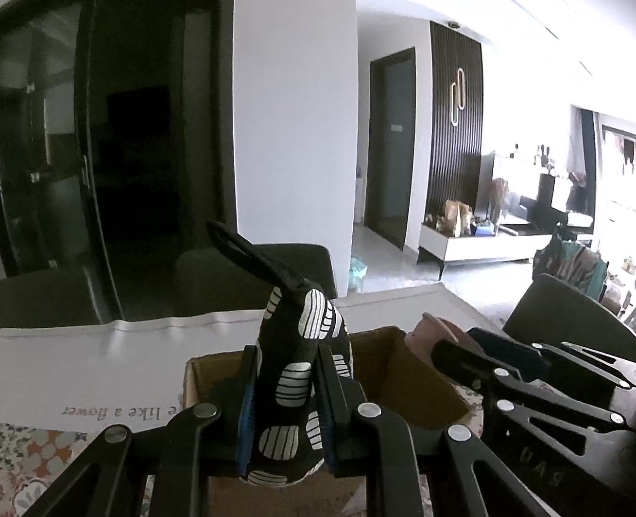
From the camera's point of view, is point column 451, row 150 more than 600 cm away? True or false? false
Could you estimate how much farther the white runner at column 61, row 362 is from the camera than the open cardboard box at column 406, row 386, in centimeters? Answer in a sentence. The white runner at column 61, row 362 is more remote from the camera than the open cardboard box at column 406, row 386 by 8.1 cm.
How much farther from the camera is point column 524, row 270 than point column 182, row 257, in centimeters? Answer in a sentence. Point column 524, row 270 is farther from the camera than point column 182, row 257 by 210.2 cm.
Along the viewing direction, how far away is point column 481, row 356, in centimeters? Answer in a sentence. As far as I can tell, point column 481, row 356 is 12.5 cm from the camera.
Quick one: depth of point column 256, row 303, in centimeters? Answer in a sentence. Looking through the camera, point column 256, row 303 is about 64.0 cm away.
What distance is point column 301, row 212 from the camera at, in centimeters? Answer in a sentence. Looking through the camera, point column 301, row 212 is about 145.4 cm away.
